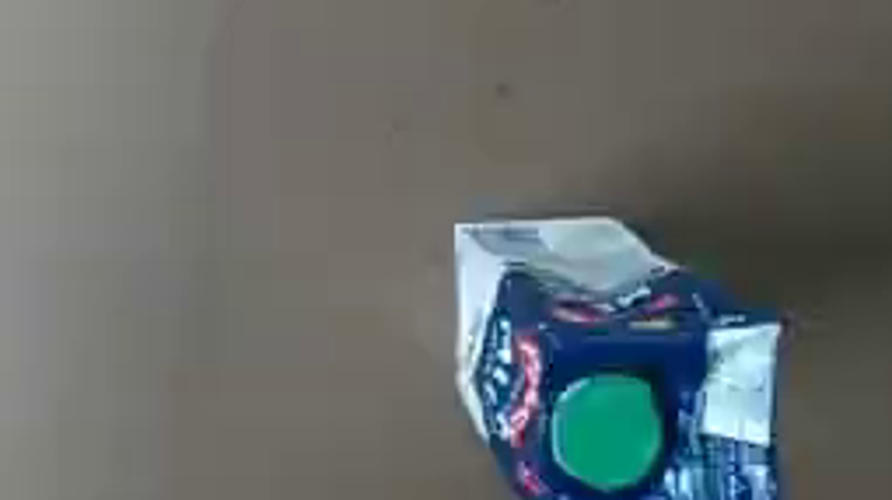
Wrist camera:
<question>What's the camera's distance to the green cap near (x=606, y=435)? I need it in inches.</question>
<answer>16.0</answer>
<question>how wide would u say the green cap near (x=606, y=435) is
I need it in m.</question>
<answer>0.033</answer>
